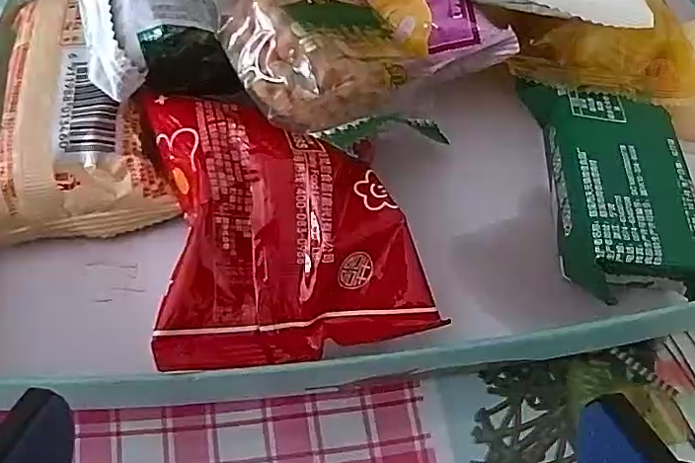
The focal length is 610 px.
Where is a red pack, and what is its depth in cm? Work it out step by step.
Location: (300, 253)
Opposite edges: (290, 133), (300, 361)
Span in the image = sqrt((300 - 290)^2 + (361 - 133)^2) = 228 px
Actual span: about 5.6 cm
Distance from the camera = focal length * actual span / span in the image = 610 * 5.6 / 228 = 15.0 cm
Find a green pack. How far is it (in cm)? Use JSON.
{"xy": [630, 217], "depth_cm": 14.8}
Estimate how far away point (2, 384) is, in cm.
13.0
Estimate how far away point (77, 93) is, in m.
0.167
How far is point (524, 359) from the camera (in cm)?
14.7
